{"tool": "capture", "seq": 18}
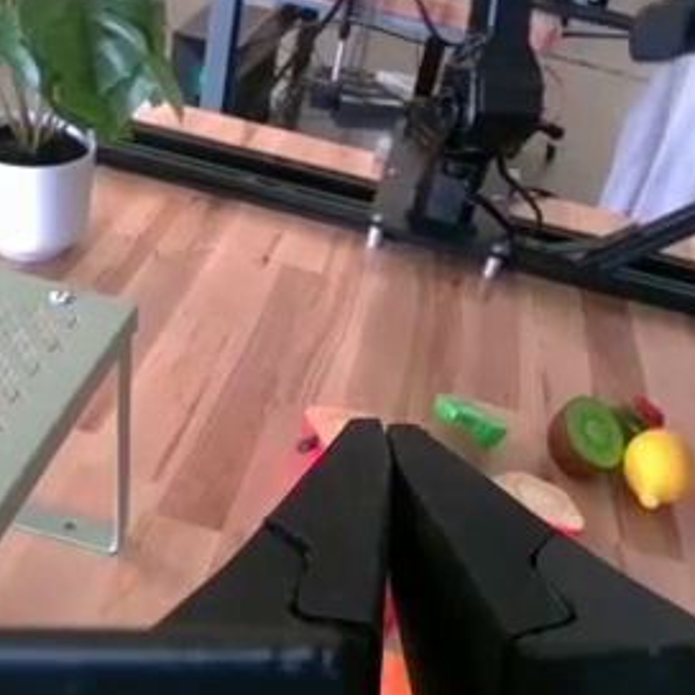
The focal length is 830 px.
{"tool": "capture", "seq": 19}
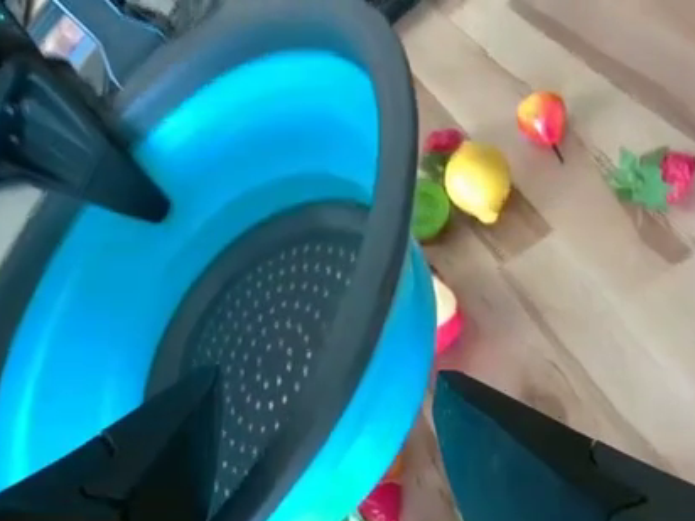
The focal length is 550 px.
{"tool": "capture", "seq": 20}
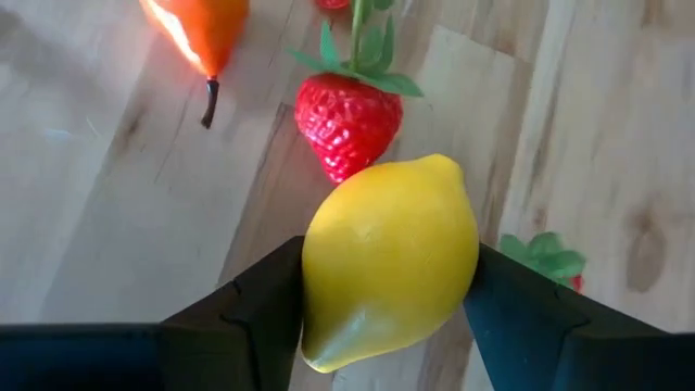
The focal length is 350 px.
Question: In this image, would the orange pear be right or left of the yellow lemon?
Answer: Left.

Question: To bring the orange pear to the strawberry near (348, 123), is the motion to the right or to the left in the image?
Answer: Right.

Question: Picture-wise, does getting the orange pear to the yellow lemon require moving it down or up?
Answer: Down.

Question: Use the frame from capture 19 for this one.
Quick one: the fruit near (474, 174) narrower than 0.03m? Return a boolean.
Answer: False

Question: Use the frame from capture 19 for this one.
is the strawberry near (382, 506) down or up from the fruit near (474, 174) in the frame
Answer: Down.

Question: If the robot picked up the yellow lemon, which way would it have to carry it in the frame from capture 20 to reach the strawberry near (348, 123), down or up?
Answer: Up.

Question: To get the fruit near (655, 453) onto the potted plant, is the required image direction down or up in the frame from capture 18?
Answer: Up.

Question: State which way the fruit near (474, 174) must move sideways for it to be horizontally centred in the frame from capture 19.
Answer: Left.

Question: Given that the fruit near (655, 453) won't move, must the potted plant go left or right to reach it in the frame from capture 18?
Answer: Right.

